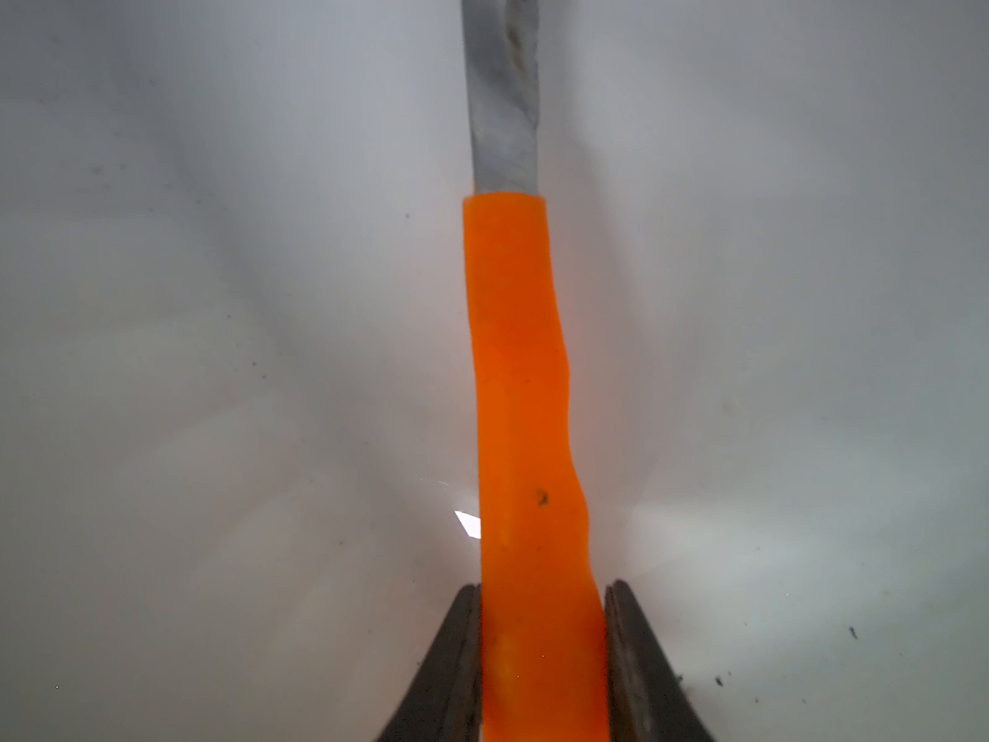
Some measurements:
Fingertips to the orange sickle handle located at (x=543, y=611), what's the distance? 2.1 centimetres.
